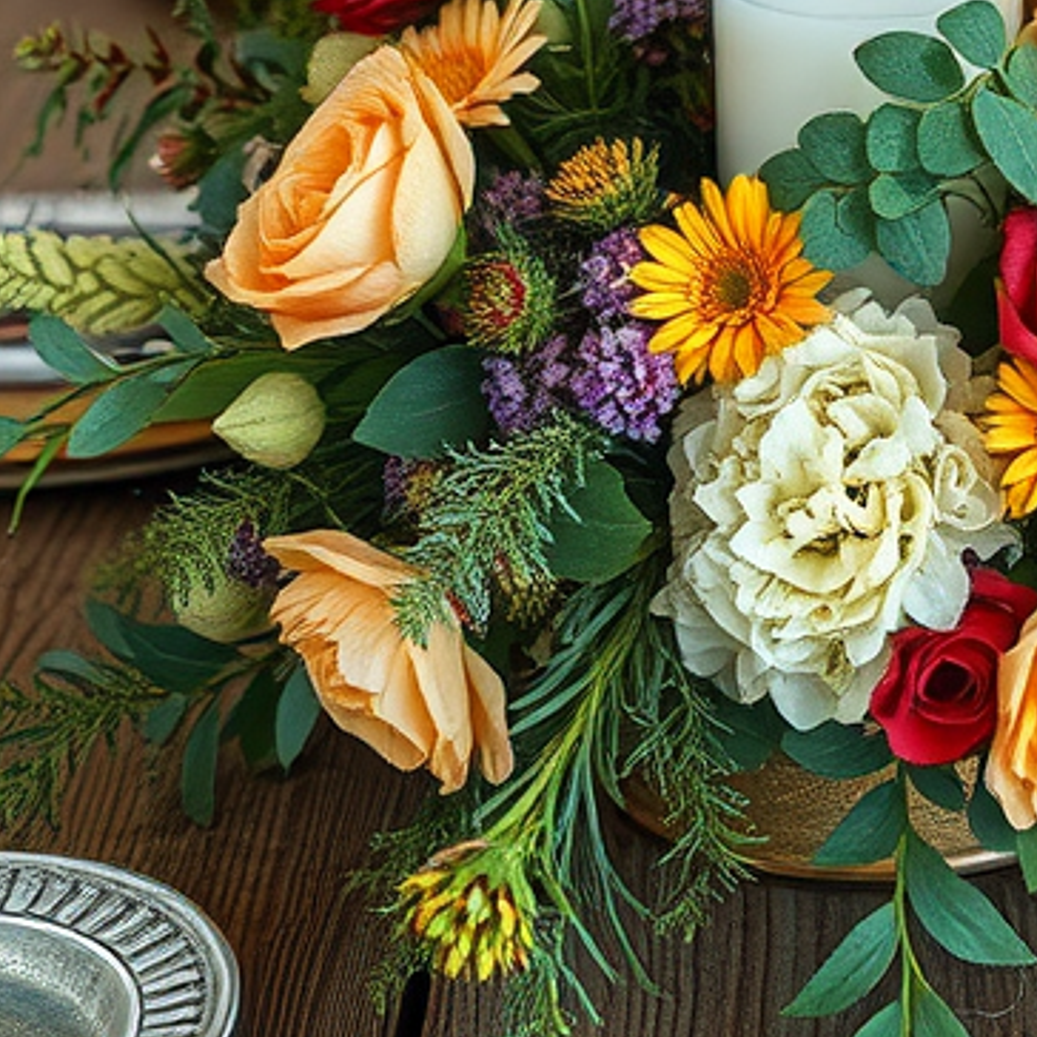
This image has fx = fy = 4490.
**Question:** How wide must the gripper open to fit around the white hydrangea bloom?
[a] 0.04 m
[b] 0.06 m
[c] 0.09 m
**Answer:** c

